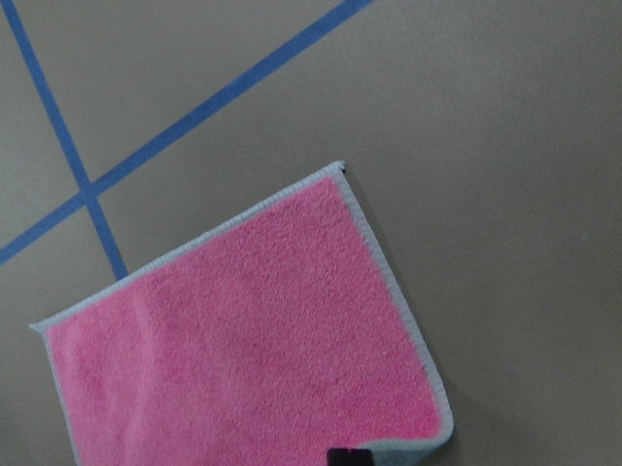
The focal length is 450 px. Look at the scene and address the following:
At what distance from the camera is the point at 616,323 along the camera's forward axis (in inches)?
8.17

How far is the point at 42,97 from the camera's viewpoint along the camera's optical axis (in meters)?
0.317

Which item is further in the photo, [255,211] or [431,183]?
[255,211]

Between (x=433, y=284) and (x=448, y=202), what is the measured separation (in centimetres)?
4.3

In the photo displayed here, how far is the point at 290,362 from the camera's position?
0.255m

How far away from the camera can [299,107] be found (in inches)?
10.13

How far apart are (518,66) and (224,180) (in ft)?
0.561

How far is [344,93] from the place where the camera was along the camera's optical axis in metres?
0.249

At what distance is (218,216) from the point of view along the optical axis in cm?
27.2

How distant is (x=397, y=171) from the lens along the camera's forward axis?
0.788 ft

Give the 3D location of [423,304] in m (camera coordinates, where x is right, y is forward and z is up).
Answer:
(0.059, 0.234, -0.038)

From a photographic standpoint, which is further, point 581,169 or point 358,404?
point 358,404

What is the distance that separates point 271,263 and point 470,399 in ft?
0.418

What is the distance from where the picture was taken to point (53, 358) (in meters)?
0.309

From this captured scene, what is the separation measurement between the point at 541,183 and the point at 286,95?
145 millimetres

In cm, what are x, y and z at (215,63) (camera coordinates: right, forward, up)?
(-5.9, 27.4, 10.3)

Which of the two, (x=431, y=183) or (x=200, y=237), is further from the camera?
(x=200, y=237)

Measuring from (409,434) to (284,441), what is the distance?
0.071m

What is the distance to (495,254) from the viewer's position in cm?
22.4

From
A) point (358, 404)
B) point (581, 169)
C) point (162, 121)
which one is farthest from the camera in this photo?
point (162, 121)

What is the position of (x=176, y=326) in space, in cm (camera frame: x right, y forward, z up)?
(-8.4, 27.8, -5.9)

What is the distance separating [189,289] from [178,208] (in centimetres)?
5.1

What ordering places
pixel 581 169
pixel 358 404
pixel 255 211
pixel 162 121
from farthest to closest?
pixel 162 121 > pixel 255 211 > pixel 358 404 > pixel 581 169
